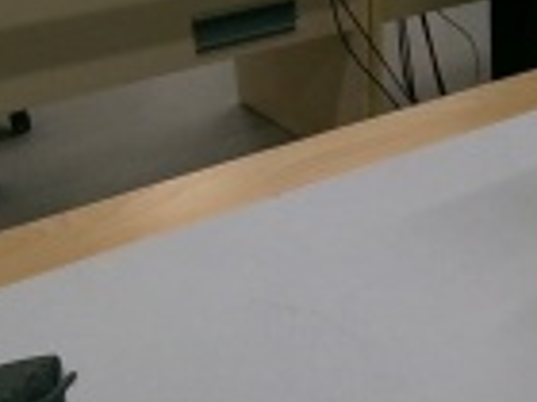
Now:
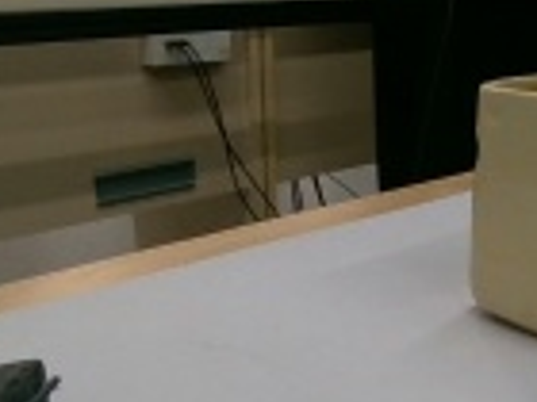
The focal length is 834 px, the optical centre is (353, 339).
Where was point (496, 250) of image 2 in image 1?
out of view
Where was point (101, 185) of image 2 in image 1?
[200, 29]
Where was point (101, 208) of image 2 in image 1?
[201, 54]
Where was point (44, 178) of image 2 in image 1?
[142, 23]
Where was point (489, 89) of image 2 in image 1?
out of view
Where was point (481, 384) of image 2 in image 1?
out of view
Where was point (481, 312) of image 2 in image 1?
out of view
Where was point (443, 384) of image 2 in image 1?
out of view
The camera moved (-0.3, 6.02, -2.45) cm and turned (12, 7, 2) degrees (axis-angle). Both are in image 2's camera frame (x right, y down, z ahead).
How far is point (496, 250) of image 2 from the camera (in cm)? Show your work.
Same point in image 1: out of view, so can't triangulate
Estimated depth: about 37.4 cm
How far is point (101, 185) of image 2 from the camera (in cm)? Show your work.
Same point in image 1: (200, 29)
Lens distortion: small
Without the rotation = (200, 29) rotated by (-12, -7, -2) degrees = (95, 217)
Shift in y = 217 - 185 = 32 px
Pixels from centre = 217 - 339 = -122 px
Depth = (focal length * move down - pixels from centre * move ahead) / shift = (834 * 6.02 - (-122) * (-2.45)) / 32 = (5020.68 - 298.9) / 32 = 4721.78 / 32 = 147.6 cm
